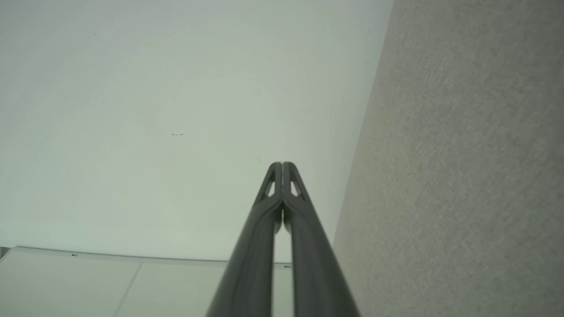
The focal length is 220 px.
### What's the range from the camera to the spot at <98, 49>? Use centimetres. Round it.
48 centimetres from the camera.

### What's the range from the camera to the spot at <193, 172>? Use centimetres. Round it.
63 centimetres from the camera.

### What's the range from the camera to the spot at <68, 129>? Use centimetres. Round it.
57 centimetres from the camera.

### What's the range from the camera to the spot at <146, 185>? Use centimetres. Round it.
65 centimetres from the camera.

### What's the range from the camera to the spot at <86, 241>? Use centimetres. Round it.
77 centimetres from the camera.

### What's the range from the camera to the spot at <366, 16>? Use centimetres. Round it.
45 centimetres from the camera.

